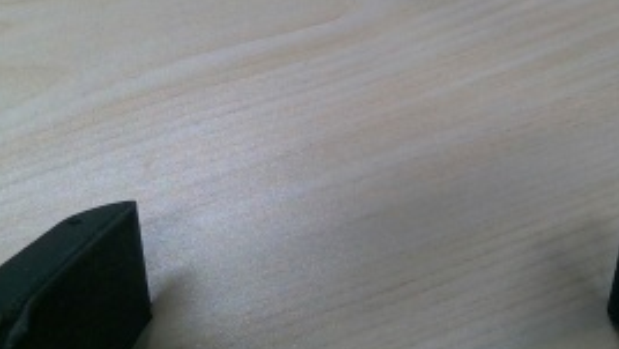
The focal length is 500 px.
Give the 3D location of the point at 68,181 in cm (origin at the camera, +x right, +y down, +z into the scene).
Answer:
(-6.3, 0.2, 13.5)

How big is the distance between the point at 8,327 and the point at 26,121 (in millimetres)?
98

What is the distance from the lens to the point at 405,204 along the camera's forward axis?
0.419 feet

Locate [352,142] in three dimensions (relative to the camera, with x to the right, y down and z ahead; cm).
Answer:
(1.2, -0.9, 13.6)

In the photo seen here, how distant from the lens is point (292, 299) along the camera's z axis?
0.384ft

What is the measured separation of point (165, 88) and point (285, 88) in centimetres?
3.5

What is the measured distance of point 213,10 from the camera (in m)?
0.163

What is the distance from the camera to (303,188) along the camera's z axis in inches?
5.12

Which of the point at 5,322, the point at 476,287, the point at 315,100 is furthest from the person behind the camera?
the point at 315,100

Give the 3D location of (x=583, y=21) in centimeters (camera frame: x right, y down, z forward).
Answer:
(8.7, -4.8, 15.6)

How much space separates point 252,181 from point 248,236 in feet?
0.051

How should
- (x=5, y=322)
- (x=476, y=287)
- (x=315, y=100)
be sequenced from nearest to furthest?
(x=5, y=322)
(x=476, y=287)
(x=315, y=100)

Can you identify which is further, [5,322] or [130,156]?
[130,156]

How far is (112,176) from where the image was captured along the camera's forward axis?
135 millimetres

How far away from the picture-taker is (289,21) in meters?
0.159

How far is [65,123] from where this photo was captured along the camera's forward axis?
145mm

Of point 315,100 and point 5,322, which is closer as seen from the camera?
point 5,322

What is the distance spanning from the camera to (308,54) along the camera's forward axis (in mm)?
152

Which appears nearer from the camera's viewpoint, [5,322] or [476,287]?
[5,322]

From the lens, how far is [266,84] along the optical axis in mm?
147

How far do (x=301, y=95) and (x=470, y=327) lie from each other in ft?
0.252

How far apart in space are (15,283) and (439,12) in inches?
5.44

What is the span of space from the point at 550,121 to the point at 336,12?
0.073 metres
